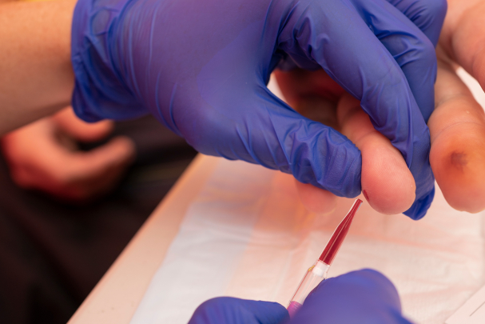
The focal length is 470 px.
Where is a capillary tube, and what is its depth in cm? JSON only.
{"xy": [323, 262], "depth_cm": 13.6}
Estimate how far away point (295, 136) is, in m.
0.144
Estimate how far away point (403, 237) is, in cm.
16.6
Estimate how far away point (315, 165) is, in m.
0.144
